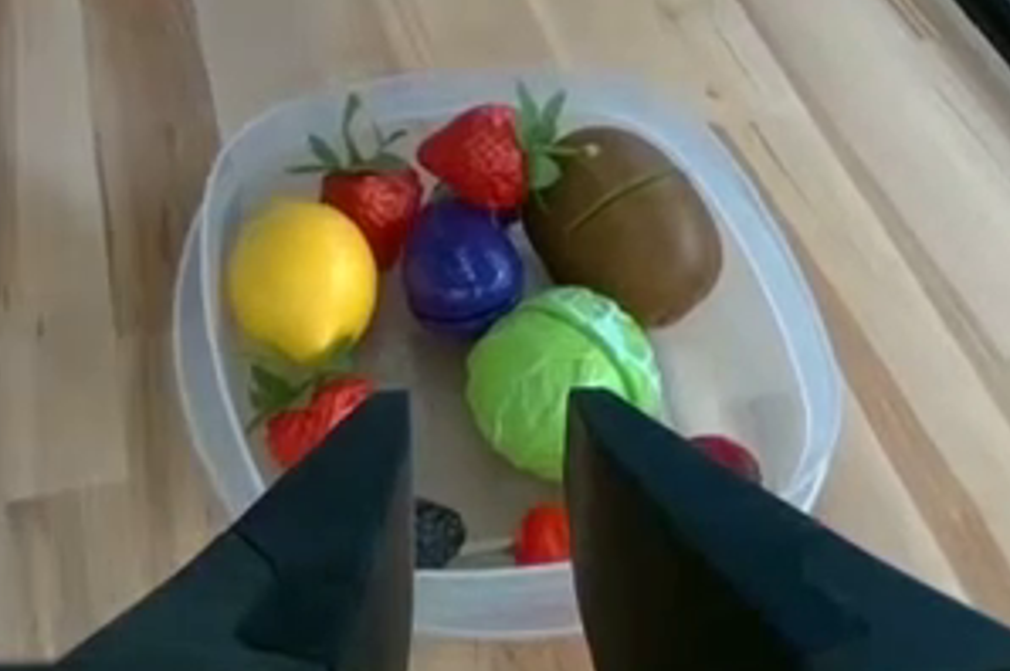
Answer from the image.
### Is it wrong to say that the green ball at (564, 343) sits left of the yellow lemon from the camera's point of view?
Yes

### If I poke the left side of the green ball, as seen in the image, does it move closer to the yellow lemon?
No

